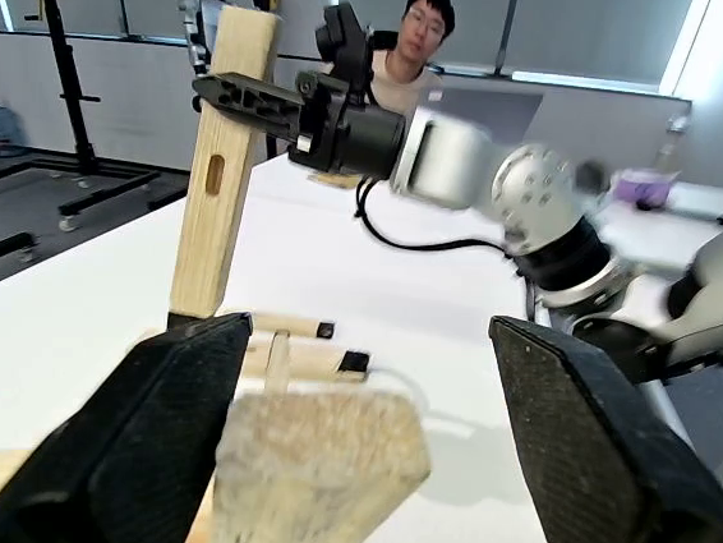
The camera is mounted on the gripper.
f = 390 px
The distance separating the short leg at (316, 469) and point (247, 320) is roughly 4.2 centimetres.
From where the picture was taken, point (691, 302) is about 25.4 centimetres away.
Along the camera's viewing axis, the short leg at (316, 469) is 7.1 centimetres out.
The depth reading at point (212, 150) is 27.0 centimetres.
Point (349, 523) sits 7.8 centimetres from the camera.
